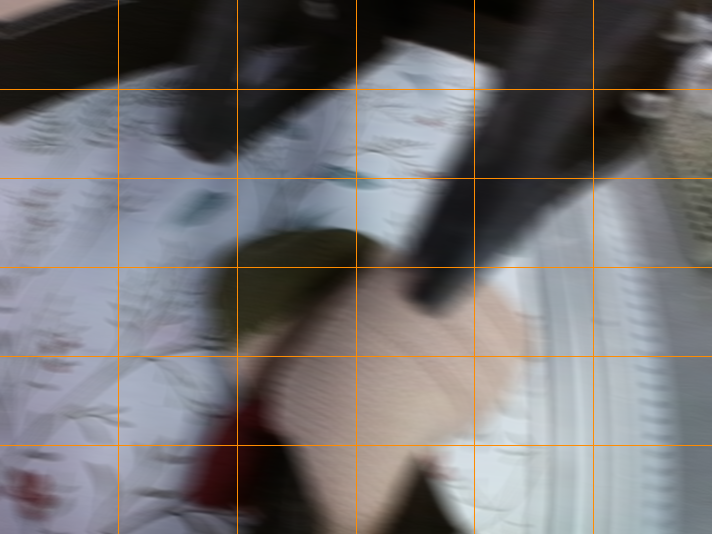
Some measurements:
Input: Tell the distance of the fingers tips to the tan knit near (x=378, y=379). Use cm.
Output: I'd put it at 3.4 cm.
